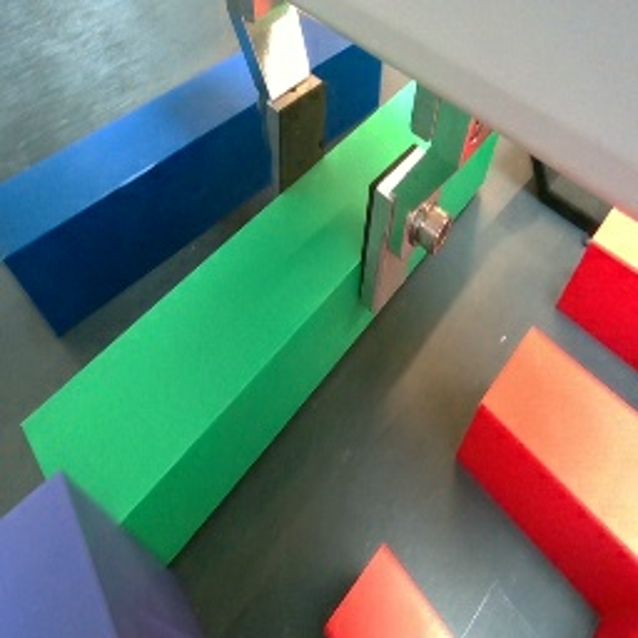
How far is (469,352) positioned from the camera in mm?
157

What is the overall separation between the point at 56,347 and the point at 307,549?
0.125 metres

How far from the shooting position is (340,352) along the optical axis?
0.153 m

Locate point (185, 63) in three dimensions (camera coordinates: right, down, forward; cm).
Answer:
(-7.7, -11.8, 23.6)

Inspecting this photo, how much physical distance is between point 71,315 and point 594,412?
195 millimetres

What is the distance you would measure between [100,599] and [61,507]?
0.015 m

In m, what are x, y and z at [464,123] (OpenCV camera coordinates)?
(0.043, -0.041, 0.108)

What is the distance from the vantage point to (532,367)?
119 mm

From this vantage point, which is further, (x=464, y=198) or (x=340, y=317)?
(x=464, y=198)

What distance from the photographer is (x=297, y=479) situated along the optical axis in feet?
0.446

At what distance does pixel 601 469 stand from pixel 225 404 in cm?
10.6

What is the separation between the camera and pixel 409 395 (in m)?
0.150

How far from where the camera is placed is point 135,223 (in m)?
0.168

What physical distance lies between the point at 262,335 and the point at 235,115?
0.089 meters

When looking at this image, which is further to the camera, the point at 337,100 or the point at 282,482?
the point at 337,100

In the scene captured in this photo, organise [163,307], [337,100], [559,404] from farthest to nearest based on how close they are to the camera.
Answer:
[337,100] → [163,307] → [559,404]

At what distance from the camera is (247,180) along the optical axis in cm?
19.9

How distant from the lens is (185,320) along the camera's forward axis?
133 mm

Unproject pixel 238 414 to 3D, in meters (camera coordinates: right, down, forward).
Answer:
(-0.024, 0.022, 0.125)

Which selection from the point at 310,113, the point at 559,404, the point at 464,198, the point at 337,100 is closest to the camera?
the point at 559,404

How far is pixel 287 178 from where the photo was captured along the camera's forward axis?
0.558ft
